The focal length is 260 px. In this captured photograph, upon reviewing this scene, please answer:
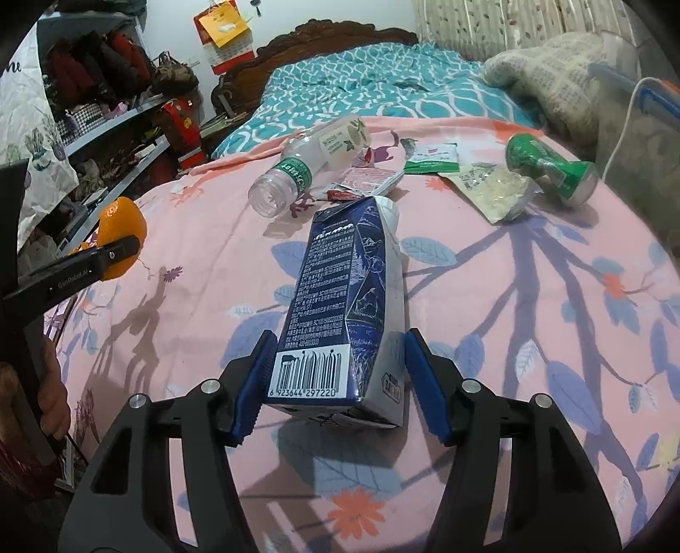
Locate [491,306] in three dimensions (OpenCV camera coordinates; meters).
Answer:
(0.094, 0.020, 0.144)

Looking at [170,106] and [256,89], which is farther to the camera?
[256,89]

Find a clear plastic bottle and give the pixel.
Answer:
(297,174)

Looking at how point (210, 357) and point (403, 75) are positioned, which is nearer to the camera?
point (210, 357)

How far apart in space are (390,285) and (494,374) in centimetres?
7.7

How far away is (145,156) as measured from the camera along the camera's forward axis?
122.5cm

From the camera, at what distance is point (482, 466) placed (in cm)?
4.3

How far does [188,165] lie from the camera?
1.64 m

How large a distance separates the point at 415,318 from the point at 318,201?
17.3 centimetres

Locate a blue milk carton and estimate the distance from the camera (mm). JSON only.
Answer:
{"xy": [344, 306], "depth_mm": 98}

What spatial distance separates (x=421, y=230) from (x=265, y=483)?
0.680ft

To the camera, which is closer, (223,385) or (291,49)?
(223,385)

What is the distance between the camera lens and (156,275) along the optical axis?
0.24m

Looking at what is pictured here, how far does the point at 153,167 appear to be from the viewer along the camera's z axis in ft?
4.63

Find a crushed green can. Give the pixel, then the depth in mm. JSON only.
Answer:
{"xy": [552, 169], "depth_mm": 165}

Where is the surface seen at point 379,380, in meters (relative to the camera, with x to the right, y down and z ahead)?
(0.014, 0.037, 0.085)

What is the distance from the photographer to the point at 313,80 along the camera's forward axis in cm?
133.4

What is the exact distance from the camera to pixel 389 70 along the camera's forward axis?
4.077 feet

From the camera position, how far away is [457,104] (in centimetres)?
48.3

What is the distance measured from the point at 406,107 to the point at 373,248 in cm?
53.7
